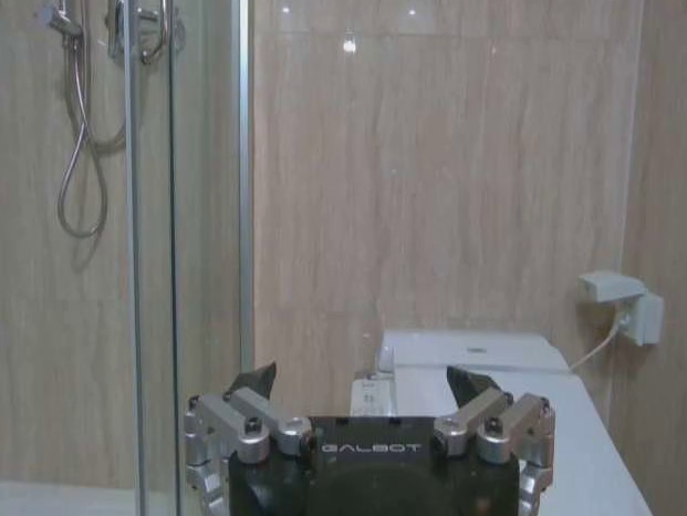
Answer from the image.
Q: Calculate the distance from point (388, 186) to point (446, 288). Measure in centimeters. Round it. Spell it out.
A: Twenty-five centimetres
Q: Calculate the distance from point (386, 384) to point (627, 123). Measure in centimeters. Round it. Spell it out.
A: Eighty centimetres
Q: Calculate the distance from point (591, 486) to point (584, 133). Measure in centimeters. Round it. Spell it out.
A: Sixty-seven centimetres
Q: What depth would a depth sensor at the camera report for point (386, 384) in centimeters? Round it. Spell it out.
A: Sixty-seven centimetres
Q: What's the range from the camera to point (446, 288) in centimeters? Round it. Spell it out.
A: Ninety-two centimetres
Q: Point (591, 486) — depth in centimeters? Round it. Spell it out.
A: Fifty-two centimetres
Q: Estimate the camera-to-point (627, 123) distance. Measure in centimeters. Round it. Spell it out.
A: Eighty-nine centimetres
